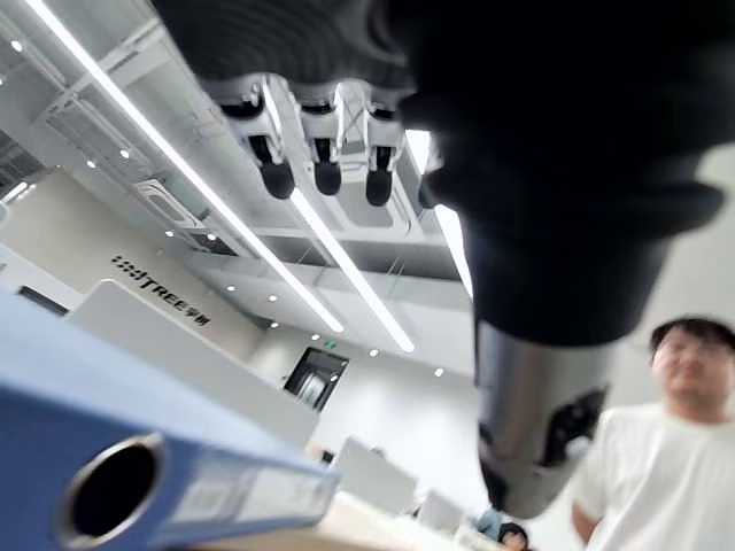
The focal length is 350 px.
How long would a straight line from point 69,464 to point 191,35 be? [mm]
Around 86mm.
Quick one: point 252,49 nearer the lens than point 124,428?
Yes
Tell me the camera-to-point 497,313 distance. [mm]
Roughly 95mm from the viewpoint.
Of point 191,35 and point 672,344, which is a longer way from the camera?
Farther: point 672,344
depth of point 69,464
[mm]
Approximately 70mm.
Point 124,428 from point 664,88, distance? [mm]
Around 118mm.
